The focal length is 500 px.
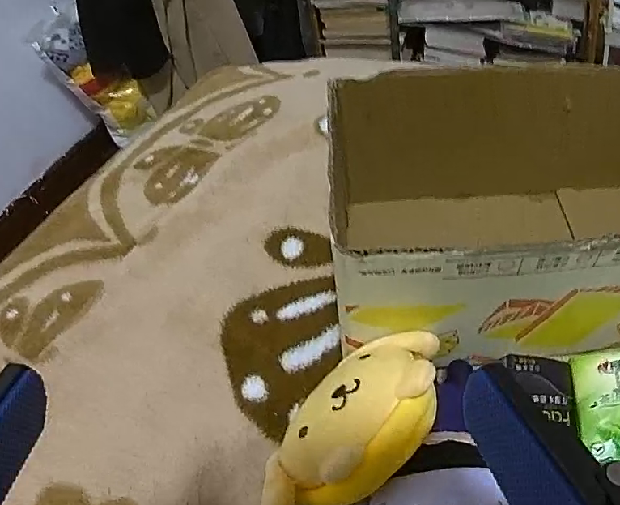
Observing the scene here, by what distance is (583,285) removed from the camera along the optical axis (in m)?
0.22

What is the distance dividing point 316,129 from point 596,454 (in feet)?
1.18

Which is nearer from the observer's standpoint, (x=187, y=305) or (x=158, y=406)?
(x=158, y=406)

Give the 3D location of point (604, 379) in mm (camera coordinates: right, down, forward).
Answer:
(162, 70, 233)

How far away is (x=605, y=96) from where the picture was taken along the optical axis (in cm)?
29.2

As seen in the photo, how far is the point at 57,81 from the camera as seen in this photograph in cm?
112.1

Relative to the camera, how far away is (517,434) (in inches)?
3.39

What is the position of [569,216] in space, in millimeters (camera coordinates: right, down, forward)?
(197, -25, 342)

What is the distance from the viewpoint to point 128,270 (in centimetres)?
36.7

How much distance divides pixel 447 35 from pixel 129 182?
0.90 meters

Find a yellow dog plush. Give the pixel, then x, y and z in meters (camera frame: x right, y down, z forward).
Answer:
(360, 442), at (0.023, 0.081, 0.203)

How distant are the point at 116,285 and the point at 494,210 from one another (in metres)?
0.29

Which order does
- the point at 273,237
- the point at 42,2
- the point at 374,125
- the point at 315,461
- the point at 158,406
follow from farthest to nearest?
the point at 42,2
the point at 273,237
the point at 374,125
the point at 158,406
the point at 315,461

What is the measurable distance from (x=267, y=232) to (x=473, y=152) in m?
0.16

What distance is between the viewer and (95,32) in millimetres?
969

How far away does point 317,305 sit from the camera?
0.32 metres

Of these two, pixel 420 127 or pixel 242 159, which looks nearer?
pixel 420 127

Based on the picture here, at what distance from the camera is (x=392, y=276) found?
0.21m
